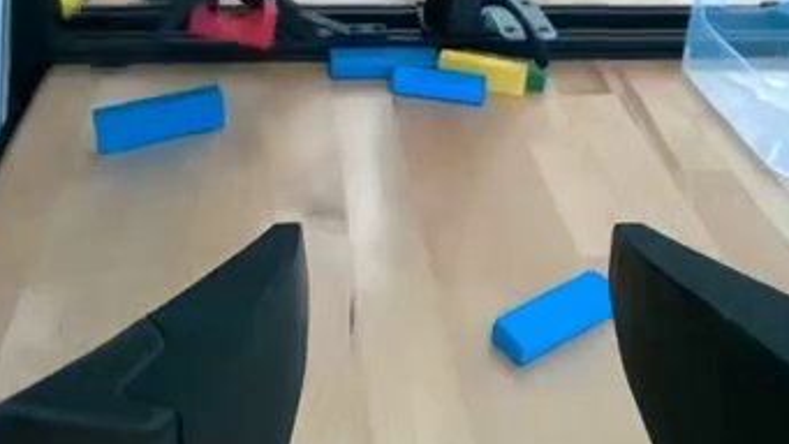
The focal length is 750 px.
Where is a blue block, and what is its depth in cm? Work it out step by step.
Pixel: (146, 121)
Endpoints: (95, 133), (222, 107)
Apparent size = √((222 - 95)² + (133 - 107)²) = 130 px
Real size ≈ 8.9 cm
Depth = focal length · real size / apparent size = 750 · 8.9 / 130 = 51.3 cm
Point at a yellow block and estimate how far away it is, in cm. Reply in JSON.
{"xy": [503, 72], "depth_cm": 61.8}
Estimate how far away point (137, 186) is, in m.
0.50
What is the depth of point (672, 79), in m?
0.66
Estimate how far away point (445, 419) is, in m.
0.37
